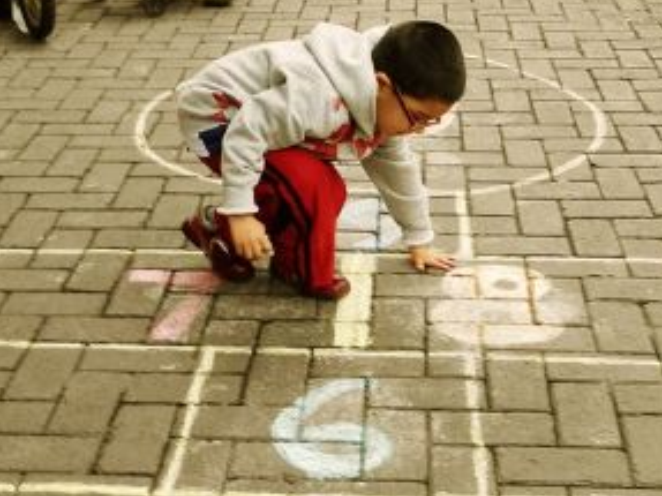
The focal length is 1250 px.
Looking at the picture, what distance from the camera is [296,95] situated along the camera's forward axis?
3.72 m

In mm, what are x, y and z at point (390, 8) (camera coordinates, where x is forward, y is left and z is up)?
(7627, -368, 1473)

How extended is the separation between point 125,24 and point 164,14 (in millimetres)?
287

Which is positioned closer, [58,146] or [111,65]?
[58,146]

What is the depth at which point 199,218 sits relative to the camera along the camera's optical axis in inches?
170

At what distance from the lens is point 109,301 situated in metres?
4.15

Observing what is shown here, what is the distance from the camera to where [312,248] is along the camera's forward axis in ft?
13.2

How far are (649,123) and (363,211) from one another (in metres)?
1.62

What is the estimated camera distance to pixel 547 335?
12.8 ft

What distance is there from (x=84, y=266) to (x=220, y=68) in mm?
938

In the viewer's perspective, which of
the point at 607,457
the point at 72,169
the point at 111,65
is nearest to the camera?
the point at 607,457

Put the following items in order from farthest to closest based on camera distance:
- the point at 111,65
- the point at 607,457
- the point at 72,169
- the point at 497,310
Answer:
the point at 111,65
the point at 72,169
the point at 497,310
the point at 607,457

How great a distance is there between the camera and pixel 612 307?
13.3ft

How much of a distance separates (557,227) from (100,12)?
4012 mm

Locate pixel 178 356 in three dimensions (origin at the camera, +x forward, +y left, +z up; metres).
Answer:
(3.82, 0.46, -0.33)

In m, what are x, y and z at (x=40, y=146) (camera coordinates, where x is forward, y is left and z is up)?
(5.48, 1.28, 0.45)

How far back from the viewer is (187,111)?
397 cm

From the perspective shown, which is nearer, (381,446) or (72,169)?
(381,446)

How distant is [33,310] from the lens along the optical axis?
4097mm

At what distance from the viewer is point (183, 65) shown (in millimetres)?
6580

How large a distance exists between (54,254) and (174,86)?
6.51 feet

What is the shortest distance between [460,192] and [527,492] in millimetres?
1969

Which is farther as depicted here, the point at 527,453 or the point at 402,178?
the point at 402,178
